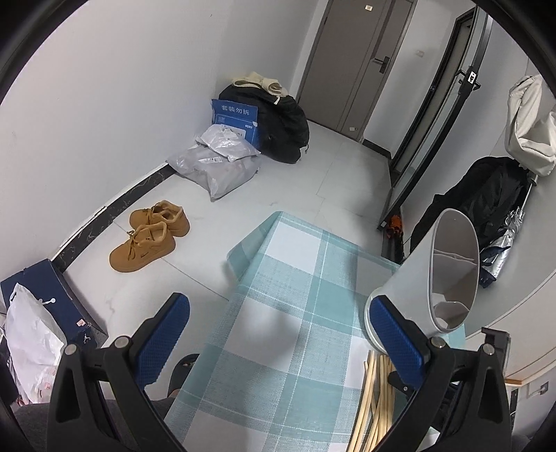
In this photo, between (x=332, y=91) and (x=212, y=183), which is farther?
(x=332, y=91)

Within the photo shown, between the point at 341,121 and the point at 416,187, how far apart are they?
57.73 inches

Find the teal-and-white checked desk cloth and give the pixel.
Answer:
[285,312]

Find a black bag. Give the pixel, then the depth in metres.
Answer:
[285,128], 1.130 metres

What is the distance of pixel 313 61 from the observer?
172.9 centimetres

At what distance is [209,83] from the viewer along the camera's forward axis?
88.8 centimetres

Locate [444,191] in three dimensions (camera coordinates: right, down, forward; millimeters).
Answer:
(766, -211, 751)

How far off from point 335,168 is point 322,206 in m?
0.537

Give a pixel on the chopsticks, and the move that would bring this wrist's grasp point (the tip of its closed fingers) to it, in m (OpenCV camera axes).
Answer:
(375, 400), offset (0.120, 0.167, 0.056)

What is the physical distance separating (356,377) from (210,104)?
131.0 cm

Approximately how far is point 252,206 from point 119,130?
693 mm

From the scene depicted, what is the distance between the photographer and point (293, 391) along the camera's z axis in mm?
185

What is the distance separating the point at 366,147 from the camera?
210.4 cm

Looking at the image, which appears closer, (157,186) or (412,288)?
(412,288)

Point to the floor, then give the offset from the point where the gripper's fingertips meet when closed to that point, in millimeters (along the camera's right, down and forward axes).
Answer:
(312,174), offset (228, -446, 1216)

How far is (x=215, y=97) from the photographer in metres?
1.005

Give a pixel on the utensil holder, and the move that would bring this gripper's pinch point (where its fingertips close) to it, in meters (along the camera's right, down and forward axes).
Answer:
(410,279), offset (0.140, 0.009, 0.061)

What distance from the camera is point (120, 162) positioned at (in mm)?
652

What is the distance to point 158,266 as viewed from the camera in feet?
2.196

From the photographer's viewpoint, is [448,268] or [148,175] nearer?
[448,268]

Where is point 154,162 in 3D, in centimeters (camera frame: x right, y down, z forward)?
(-58.4, -35.4, 85.1)

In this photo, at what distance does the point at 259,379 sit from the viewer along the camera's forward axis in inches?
7.34
